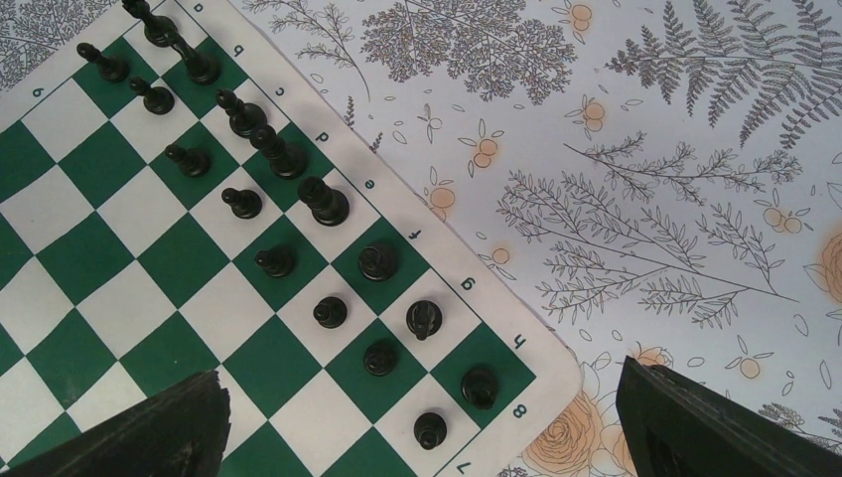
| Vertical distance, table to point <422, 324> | 1.7 centimetres. |
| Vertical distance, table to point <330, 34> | 0.0 centimetres. |
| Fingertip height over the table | 12.0 centimetres. |
